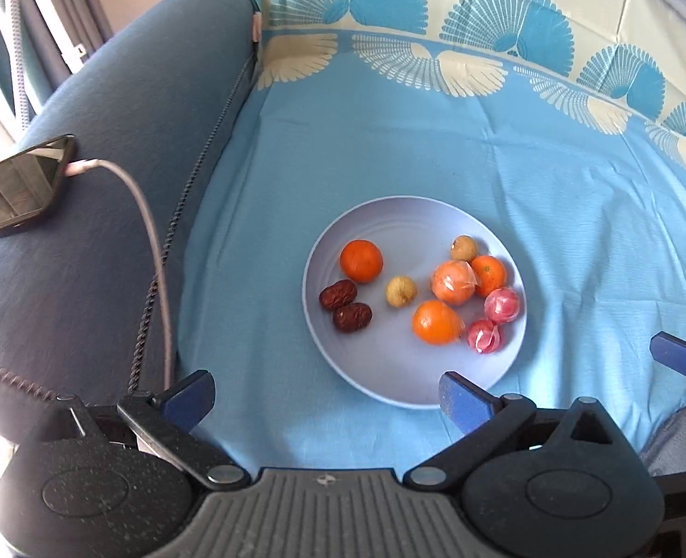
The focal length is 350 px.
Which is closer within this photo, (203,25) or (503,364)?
(503,364)

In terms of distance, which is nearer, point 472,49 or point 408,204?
point 408,204

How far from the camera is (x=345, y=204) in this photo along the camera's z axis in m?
0.342

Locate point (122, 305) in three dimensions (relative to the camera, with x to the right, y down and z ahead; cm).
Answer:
(-15.7, 1.8, 20.9)

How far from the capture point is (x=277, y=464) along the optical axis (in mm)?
231

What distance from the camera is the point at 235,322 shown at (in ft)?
0.900

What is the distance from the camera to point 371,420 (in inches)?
9.91

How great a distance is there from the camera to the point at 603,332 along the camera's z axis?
281mm

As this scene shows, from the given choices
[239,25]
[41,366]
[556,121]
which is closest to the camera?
[41,366]

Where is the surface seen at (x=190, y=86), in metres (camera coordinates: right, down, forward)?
(-0.158, -0.205, 0.297)

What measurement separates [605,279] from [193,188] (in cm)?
46.2

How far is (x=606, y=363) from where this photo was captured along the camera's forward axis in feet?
0.873

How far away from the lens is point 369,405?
0.841 feet

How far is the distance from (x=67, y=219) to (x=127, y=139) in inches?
3.62

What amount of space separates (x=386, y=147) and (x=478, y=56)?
12.44 inches

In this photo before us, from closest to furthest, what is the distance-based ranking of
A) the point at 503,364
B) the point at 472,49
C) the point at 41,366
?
1. the point at 41,366
2. the point at 503,364
3. the point at 472,49

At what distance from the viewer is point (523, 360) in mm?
272

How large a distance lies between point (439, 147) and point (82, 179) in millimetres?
375

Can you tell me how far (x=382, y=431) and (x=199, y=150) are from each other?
320 millimetres

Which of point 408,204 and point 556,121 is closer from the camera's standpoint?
point 408,204

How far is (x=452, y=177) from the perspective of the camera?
14.58 inches

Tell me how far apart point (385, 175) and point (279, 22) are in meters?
0.350

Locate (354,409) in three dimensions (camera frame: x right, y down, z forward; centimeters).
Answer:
(0.9, 10.1, 25.5)
